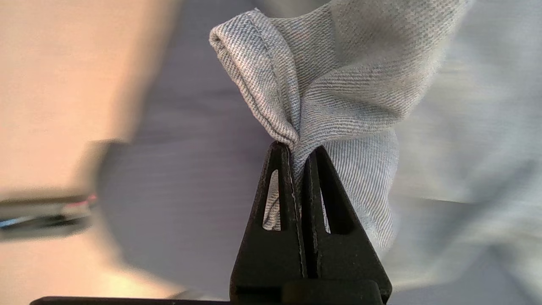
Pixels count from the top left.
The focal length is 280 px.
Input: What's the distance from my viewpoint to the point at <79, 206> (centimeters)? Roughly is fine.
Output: 21 centimeters
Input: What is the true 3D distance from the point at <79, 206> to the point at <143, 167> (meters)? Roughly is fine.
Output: 0.06 meters
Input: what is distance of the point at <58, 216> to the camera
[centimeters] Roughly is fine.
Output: 21 centimeters
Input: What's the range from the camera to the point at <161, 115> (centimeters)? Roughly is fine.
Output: 19 centimeters
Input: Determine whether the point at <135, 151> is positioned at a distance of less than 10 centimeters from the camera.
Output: no
